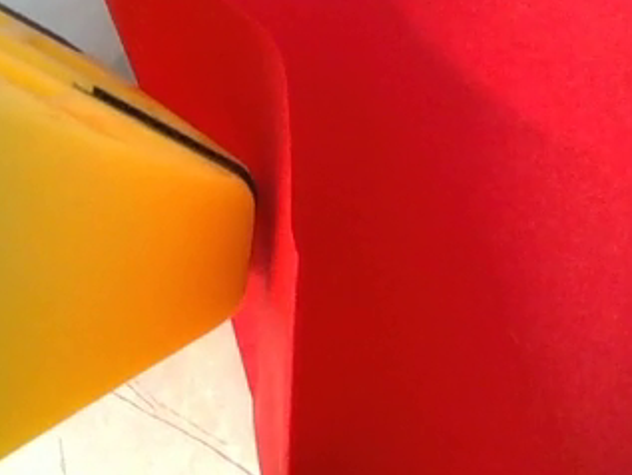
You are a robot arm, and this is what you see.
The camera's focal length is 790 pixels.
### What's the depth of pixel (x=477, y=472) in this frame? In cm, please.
8.4

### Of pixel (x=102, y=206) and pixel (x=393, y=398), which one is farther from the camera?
pixel (x=393, y=398)

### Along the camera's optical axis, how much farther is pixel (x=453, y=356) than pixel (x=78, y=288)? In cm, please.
2.0

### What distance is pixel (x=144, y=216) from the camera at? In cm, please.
7.0

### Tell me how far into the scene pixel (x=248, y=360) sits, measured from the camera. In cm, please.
10.5

